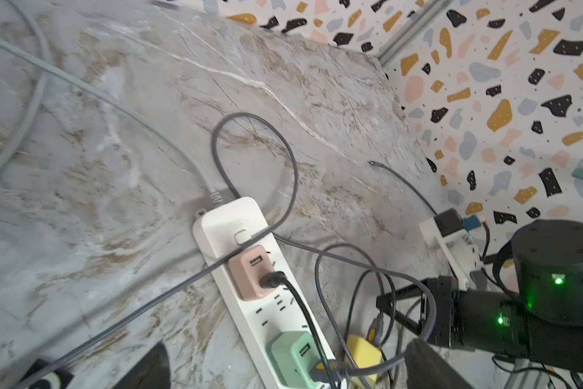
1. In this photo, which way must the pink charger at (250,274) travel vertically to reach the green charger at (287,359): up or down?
down
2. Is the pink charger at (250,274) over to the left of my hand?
yes
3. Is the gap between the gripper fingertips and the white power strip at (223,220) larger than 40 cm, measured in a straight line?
no
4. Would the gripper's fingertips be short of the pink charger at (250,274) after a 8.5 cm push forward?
yes
